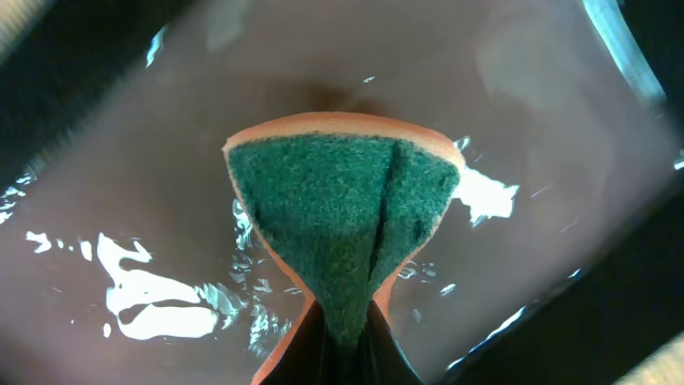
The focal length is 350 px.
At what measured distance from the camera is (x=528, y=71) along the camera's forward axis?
0.118 metres

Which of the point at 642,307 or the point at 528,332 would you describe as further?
the point at 528,332

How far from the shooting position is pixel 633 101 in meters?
0.123

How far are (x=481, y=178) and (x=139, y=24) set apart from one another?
125 millimetres

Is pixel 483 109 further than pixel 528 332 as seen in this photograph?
No

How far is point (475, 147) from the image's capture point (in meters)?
0.124

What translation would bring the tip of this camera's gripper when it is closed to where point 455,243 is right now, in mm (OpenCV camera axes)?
(44, -15, 38)

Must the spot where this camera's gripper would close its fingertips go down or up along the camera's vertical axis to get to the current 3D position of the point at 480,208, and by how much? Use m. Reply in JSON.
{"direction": "up", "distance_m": 0.028}

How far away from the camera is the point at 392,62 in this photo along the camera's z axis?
115mm

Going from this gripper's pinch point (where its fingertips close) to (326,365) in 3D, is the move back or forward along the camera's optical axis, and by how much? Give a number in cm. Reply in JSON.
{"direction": "back", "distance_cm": 3.1}

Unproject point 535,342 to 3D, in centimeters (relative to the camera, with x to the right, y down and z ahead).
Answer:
(7.7, 6.0, 13.8)

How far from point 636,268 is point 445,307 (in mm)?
71

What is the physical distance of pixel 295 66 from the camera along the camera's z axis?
11.3cm

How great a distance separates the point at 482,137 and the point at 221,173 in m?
0.093

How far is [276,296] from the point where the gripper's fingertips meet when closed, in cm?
4.7

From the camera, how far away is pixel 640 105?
0.123 meters

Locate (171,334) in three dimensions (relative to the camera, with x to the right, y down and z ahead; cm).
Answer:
(-6.7, 5.5, 13.5)

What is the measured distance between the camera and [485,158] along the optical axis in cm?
12.6

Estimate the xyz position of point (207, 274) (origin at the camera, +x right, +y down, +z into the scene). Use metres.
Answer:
(-0.051, 0.030, 0.130)

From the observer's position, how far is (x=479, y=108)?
121 mm

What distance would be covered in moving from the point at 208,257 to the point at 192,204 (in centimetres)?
2.1

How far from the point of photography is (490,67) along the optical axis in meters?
0.117

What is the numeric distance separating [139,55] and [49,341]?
0.371 feet

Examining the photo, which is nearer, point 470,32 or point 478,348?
point 470,32
